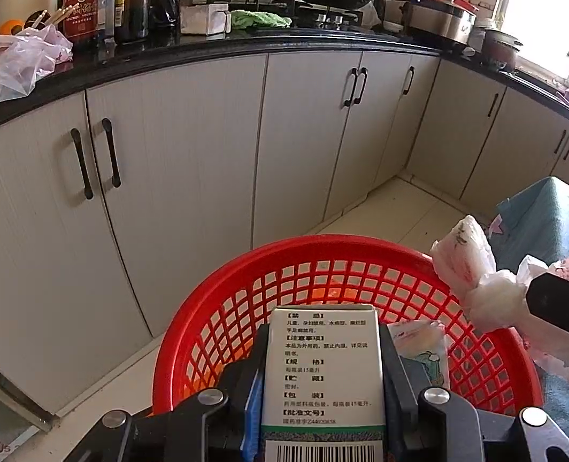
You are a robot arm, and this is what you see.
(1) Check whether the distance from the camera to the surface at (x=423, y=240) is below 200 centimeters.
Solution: yes
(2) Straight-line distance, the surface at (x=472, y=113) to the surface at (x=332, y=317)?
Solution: 163.5 centimeters
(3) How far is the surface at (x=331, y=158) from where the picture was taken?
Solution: 108.7 centimeters
